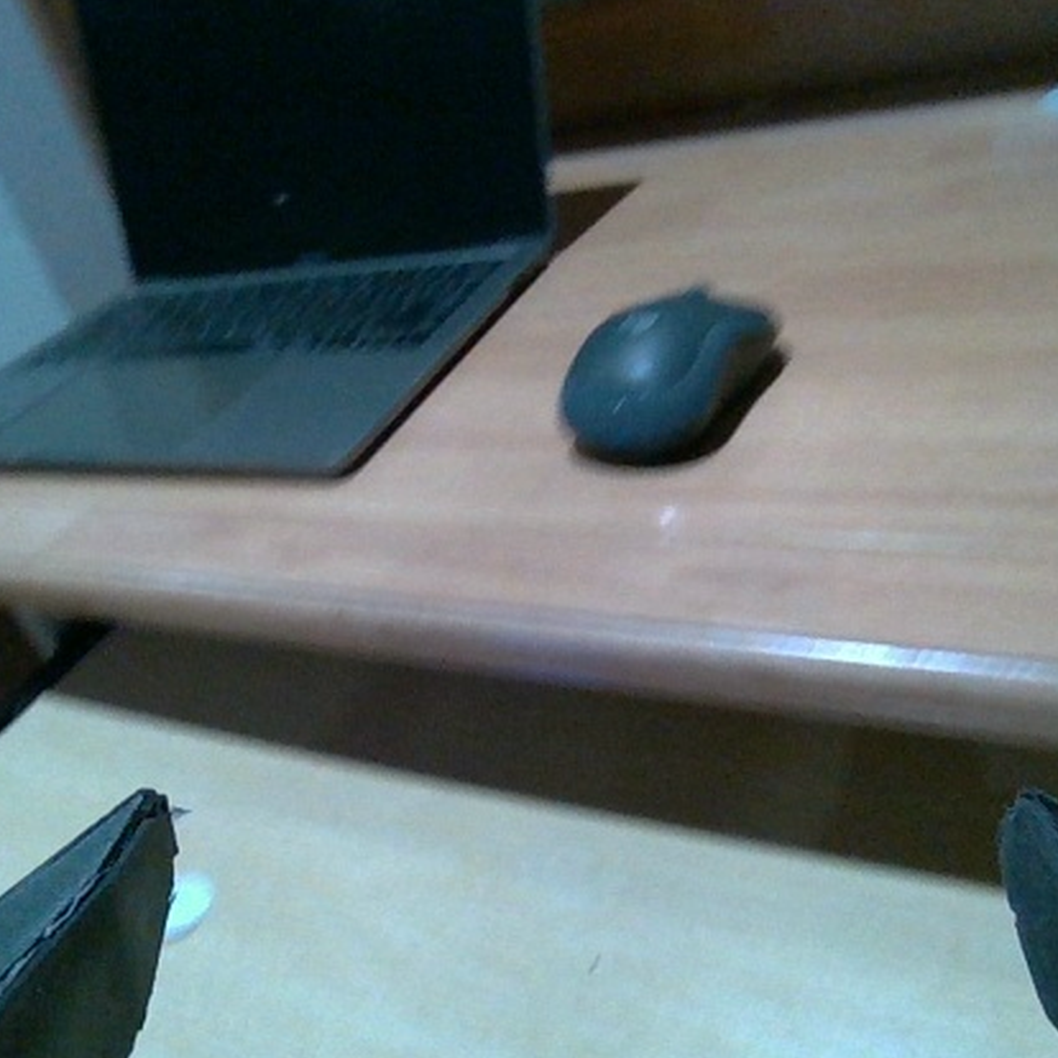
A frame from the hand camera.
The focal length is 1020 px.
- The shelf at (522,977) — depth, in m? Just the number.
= 0.276
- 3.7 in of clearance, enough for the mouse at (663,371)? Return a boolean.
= true
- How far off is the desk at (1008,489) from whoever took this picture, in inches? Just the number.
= 10.4
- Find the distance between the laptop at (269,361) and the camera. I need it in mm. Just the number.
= 445
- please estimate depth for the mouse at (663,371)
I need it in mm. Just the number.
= 304
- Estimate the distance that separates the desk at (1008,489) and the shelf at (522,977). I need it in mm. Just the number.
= 183
